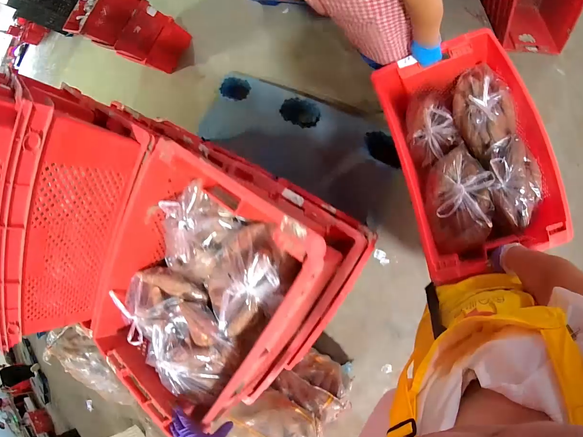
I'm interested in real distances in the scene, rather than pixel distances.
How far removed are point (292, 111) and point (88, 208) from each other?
120.0cm

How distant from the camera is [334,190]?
135.0 centimetres

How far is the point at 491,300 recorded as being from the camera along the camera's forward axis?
0.367m

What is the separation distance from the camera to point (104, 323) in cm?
69.6

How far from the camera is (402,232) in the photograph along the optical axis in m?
1.376

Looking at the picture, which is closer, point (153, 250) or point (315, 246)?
point (315, 246)

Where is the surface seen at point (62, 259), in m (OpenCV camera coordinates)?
(-0.527, 0.104, 0.530)

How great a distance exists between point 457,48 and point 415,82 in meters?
0.185

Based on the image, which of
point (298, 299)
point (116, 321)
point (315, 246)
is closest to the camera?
point (315, 246)

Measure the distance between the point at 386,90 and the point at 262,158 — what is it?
30.74 inches

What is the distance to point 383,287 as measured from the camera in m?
1.436

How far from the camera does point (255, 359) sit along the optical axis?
0.464 meters

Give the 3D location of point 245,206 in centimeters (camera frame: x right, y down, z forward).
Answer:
(-7.4, -1.9, 47.2)

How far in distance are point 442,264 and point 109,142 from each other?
87.2 centimetres

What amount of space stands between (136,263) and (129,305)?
122mm

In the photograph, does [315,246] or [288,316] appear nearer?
[315,246]

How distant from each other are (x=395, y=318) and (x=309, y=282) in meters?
1.172

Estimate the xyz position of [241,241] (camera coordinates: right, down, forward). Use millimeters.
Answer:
(-100, 46, 581)

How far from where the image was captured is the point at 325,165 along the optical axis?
1362mm

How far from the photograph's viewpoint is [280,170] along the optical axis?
142.8 centimetres

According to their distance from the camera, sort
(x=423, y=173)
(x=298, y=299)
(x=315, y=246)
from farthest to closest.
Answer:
(x=423, y=173), (x=298, y=299), (x=315, y=246)

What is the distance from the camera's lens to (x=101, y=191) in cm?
56.1

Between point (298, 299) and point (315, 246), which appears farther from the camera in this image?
point (298, 299)
